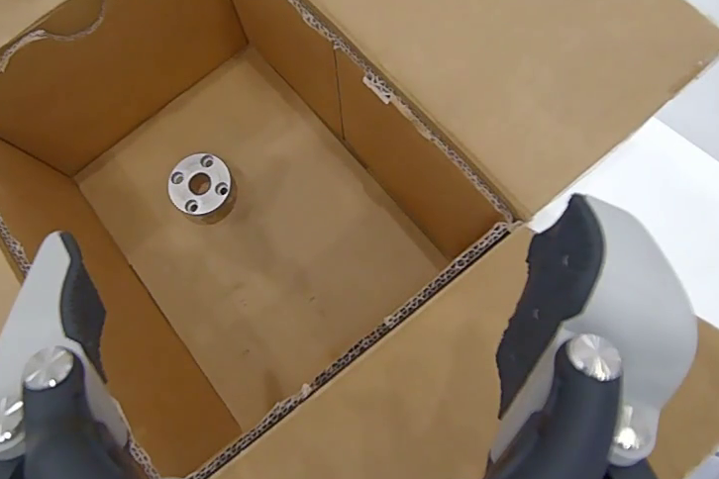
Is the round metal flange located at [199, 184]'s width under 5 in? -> Yes.
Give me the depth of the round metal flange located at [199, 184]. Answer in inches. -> 16.4 in.
